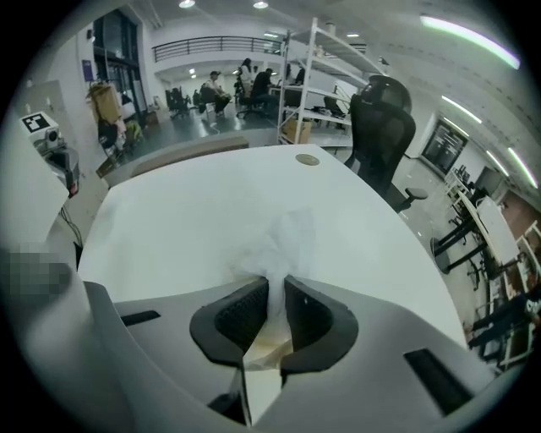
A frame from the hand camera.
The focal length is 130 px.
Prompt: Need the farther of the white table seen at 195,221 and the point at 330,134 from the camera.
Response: The point at 330,134

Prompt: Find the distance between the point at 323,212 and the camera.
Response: 18.5 cm

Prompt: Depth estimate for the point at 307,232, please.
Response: 16.0 cm

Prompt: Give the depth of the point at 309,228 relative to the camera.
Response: 16.5 cm

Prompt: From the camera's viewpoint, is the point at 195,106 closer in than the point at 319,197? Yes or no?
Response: No

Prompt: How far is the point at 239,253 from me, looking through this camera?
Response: 13.7 cm

